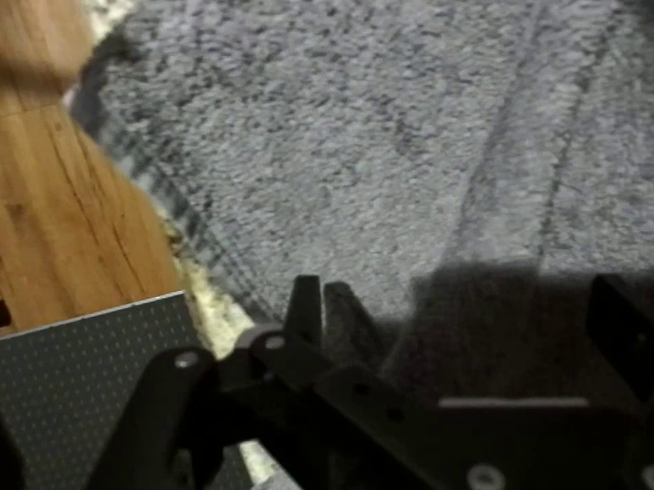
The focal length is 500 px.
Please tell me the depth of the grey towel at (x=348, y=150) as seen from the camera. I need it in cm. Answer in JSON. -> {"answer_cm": 17.6}
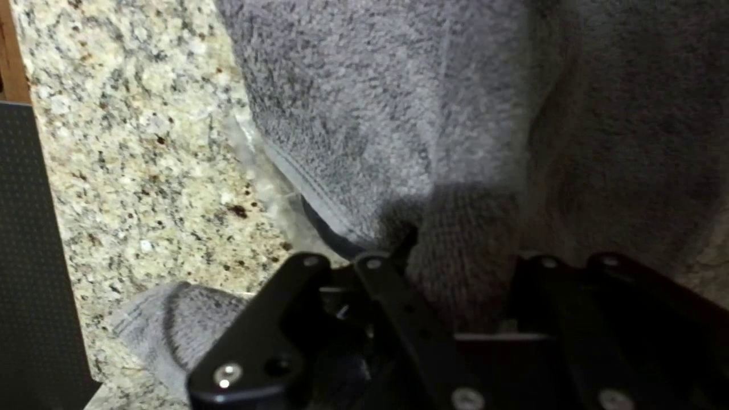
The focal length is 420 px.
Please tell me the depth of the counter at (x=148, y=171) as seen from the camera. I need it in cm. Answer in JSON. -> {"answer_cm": 27.9}
